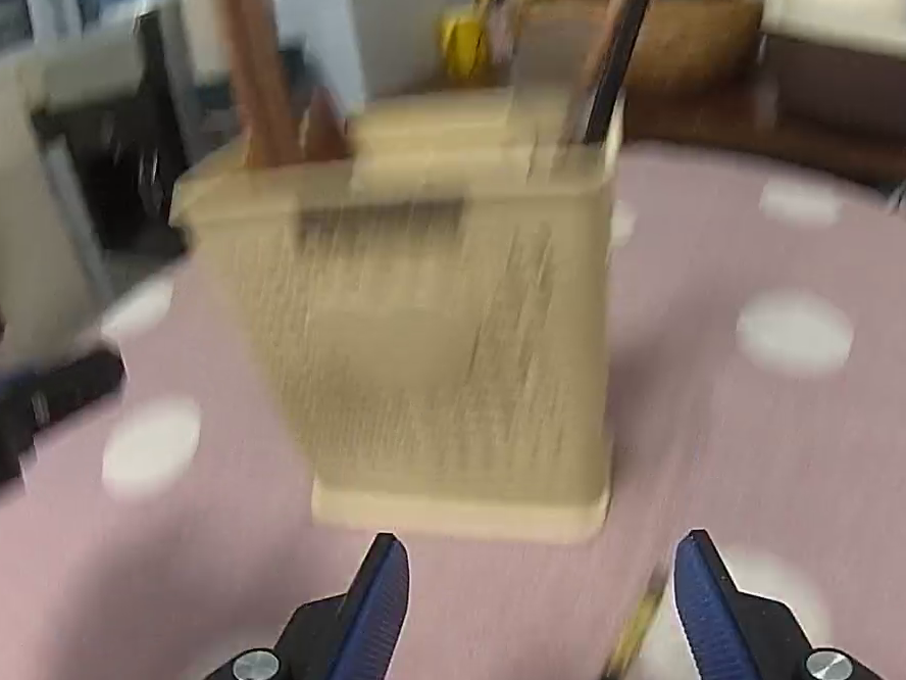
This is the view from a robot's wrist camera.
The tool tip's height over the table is 0.100 metres.
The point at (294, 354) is 0.093 metres above the table.
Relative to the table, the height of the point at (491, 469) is 0.037 metres.
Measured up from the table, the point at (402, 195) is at 0.149 metres.
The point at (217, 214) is 0.149 metres above the table.
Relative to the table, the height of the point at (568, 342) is 0.098 metres.
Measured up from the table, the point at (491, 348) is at 0.096 metres.
